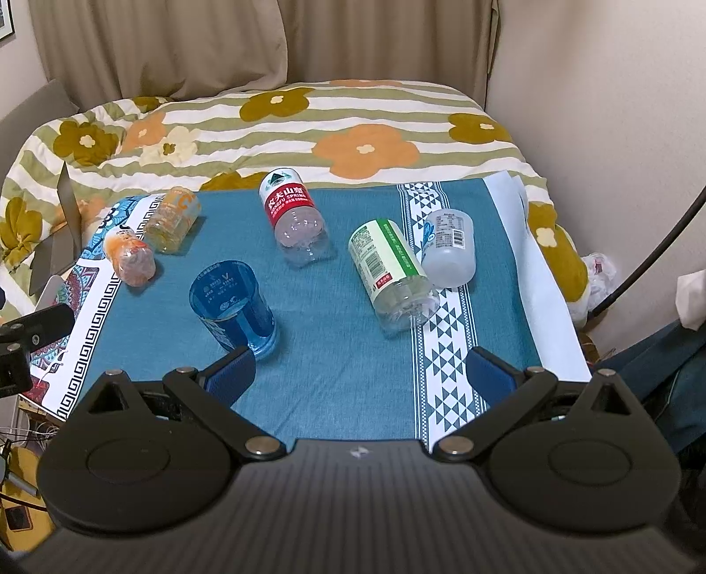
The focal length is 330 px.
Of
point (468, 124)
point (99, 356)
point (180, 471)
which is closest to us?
point (180, 471)

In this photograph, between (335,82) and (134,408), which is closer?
(134,408)

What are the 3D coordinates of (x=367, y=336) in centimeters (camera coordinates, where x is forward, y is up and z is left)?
(33.3, -6.3, -1.0)

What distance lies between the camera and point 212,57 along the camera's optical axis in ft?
3.644

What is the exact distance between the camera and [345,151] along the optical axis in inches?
33.92

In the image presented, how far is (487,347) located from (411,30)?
1.381m

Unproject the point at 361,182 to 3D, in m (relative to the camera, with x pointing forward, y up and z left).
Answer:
(0.779, 0.224, -0.007)

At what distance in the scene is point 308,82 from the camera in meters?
1.294

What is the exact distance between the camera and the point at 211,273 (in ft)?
0.937

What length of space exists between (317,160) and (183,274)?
556 mm

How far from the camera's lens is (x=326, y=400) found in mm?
291

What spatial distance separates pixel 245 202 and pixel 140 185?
2.067 ft

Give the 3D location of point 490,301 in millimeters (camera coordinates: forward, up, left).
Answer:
(354, -31, -150)

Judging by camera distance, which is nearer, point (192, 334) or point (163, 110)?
point (192, 334)

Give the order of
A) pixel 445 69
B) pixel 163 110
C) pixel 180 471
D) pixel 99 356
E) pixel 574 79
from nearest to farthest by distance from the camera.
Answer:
pixel 180 471, pixel 99 356, pixel 574 79, pixel 163 110, pixel 445 69

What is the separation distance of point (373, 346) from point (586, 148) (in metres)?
0.841

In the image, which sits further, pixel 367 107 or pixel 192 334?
pixel 367 107

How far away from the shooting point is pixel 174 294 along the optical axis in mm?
364

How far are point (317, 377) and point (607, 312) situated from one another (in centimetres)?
82.4

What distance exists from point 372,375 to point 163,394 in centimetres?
24.8

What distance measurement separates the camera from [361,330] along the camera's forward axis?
1.107ft

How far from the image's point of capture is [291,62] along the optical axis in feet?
4.020

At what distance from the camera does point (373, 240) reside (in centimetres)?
33.4
